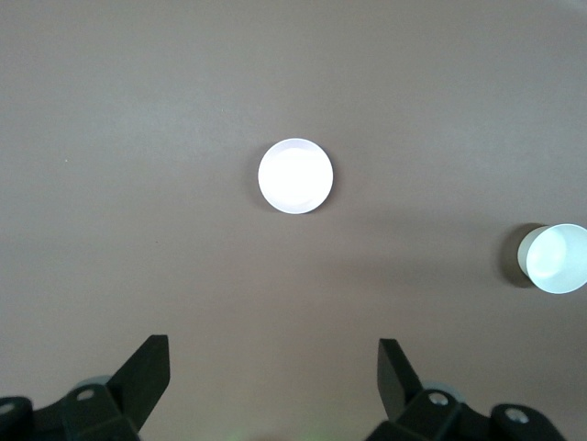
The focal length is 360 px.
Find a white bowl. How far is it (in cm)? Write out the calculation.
Location: (553, 252)
Edges: (552, 226), (552, 292)
Size in pixels = 292 - 226 = 66 px
Actual size ≈ 11.1 cm
Distance from the camera = focal length * actual size / size in pixels = 360 * 11.1 / 66 = 60.5 cm
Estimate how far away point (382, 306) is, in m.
0.64
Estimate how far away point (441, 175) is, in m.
0.61
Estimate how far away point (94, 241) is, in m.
0.63
